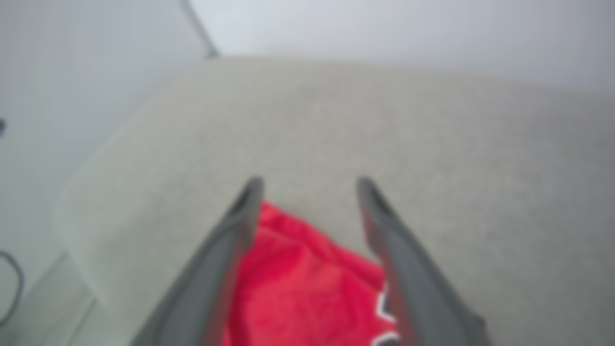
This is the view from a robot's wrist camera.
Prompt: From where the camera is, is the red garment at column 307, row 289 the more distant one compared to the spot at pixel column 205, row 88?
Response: no

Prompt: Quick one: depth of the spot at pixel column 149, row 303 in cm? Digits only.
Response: 25.1

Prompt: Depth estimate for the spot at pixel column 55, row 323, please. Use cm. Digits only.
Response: 69.3

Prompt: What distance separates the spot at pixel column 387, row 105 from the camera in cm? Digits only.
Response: 32.0

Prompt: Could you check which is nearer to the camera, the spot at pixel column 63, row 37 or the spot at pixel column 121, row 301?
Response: spot at pixel column 121, row 301

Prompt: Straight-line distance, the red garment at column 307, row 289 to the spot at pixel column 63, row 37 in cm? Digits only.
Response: 88.2

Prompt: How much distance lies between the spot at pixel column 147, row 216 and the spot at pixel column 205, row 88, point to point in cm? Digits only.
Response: 29.8

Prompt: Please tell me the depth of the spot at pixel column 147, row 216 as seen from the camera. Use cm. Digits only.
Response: 31.5

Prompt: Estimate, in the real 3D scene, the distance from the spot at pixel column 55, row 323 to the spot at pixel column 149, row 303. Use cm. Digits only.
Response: 84.8

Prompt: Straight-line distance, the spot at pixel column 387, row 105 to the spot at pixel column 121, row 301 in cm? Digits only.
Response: 41.2

